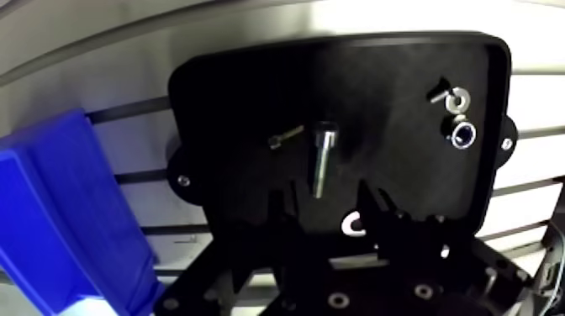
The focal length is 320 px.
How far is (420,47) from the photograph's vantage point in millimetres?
161

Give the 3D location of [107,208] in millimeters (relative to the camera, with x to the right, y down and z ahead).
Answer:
(-114, 33, 204)

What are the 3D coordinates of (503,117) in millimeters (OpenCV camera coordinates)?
(146, -28, 163)

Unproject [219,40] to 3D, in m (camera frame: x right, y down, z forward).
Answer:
(-0.028, -0.068, 0.171)

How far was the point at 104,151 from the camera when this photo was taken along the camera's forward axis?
0.210 m

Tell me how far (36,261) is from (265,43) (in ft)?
0.823

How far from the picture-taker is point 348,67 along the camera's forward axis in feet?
0.561

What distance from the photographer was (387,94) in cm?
17.7

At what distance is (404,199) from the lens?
0.211 metres

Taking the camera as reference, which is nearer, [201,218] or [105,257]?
[105,257]

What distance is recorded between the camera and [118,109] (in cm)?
19.8

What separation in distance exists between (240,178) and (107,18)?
0.438 ft

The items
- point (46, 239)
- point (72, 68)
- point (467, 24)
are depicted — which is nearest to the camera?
point (467, 24)

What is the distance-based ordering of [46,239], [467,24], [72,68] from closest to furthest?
[467,24], [72,68], [46,239]

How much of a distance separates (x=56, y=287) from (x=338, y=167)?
26.0 centimetres

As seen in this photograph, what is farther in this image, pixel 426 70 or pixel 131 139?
pixel 131 139

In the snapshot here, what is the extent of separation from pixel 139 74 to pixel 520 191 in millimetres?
304

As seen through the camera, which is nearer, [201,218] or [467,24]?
[467,24]

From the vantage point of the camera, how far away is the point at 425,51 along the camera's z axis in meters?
0.162

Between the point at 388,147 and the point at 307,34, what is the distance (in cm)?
8.5

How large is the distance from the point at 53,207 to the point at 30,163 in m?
0.028

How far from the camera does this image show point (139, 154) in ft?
0.688

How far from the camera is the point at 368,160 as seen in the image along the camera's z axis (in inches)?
7.80
